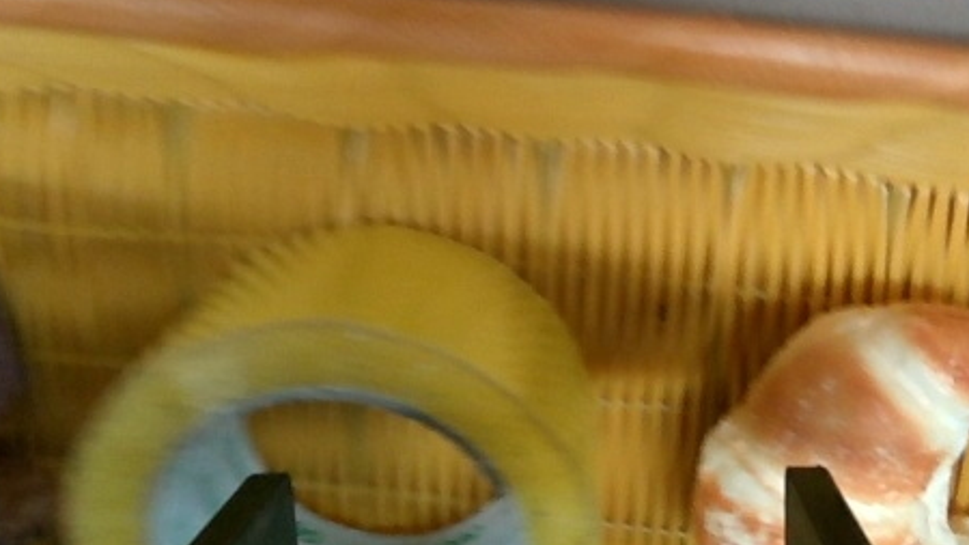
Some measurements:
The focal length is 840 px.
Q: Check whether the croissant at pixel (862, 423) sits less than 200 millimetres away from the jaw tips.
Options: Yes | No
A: Yes
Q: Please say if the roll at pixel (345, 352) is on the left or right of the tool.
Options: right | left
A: left
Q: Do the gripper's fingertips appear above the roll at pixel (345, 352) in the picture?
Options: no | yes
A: no
